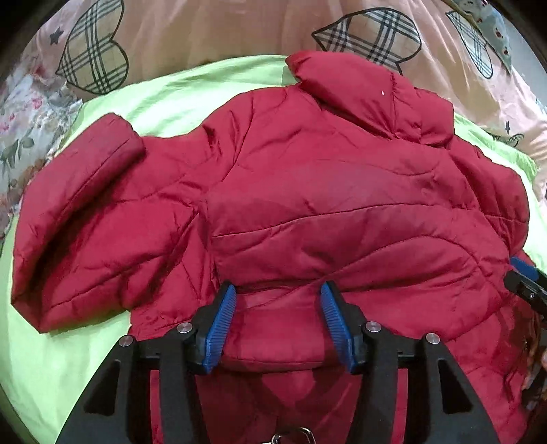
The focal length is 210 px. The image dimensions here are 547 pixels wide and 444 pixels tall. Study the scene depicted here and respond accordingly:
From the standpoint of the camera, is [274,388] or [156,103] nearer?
[274,388]

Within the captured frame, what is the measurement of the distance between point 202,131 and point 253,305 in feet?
0.518

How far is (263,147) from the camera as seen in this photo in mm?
165

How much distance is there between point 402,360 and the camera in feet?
0.188

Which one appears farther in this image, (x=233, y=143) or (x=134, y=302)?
(x=233, y=143)

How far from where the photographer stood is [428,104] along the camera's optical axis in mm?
209

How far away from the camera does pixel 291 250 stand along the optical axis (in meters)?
0.106

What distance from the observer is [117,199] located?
0.133 m

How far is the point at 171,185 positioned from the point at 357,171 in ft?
0.414

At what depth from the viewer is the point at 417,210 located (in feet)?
0.348

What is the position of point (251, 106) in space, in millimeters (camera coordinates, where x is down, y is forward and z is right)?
(-129, 194, -25)

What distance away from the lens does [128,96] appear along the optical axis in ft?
0.750

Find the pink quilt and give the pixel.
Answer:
[222,30]

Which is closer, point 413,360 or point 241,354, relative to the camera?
point 413,360

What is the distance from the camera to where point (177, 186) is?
0.140 m

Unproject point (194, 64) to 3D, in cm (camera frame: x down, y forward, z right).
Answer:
(-27.8, 25.5, -13.6)

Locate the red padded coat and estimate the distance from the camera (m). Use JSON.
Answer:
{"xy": [325, 204], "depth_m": 0.103}

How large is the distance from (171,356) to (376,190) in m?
0.121

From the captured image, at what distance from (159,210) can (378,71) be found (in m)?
0.313
